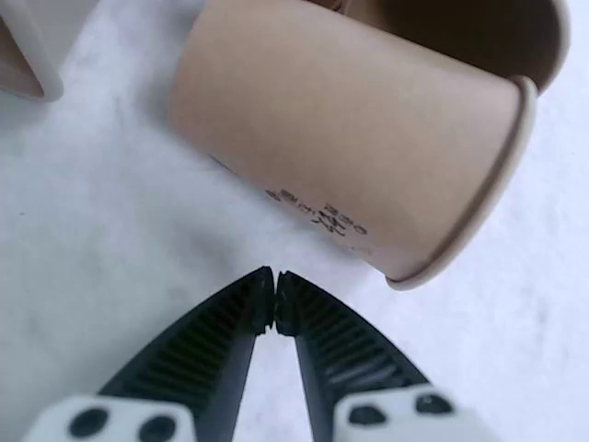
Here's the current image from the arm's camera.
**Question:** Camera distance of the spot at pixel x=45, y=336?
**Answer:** 13.4 cm

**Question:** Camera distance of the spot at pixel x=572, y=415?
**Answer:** 18.0 cm

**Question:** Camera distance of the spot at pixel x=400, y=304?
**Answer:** 16.7 cm

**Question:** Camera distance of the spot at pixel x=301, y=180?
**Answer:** 12.3 cm

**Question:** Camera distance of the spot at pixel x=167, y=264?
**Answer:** 14.5 cm

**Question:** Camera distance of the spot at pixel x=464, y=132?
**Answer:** 10.8 cm

